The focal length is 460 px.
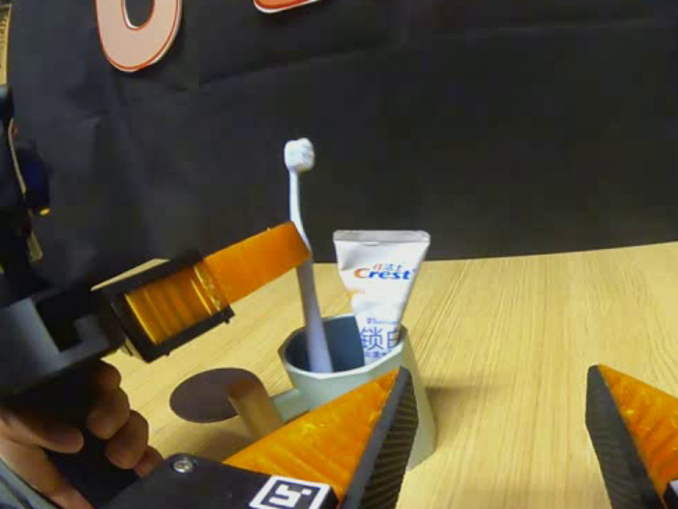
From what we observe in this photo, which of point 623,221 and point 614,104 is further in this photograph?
point 623,221

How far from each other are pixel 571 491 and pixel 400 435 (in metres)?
0.126

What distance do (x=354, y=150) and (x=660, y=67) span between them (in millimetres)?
359

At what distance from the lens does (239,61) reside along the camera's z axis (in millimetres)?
522

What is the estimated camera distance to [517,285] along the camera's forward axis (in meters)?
0.409

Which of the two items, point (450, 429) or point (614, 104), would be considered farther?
point (614, 104)

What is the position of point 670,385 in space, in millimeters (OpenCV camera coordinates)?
(191, 104, 210)

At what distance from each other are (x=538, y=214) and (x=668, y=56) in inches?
9.74

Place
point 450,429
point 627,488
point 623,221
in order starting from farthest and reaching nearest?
1. point 623,221
2. point 450,429
3. point 627,488

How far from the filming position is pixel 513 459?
0.690 feet

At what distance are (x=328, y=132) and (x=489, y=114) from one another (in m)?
0.195

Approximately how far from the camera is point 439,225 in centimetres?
52.2

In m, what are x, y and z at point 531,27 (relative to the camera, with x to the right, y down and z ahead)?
(0.176, -0.253, 0.354)

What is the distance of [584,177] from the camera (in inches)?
16.31

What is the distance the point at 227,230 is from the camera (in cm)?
68.5

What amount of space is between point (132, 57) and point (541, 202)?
25.86 inches

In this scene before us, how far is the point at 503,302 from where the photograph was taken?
1.263 feet

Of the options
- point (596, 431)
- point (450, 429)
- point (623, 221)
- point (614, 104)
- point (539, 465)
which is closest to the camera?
point (596, 431)

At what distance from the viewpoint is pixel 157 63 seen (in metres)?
0.586

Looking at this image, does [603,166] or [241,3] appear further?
[241,3]

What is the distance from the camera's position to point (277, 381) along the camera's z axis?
1.148ft

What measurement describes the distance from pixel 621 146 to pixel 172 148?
622mm

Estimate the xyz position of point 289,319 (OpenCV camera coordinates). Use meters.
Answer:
(-0.053, 0.075, 0.458)
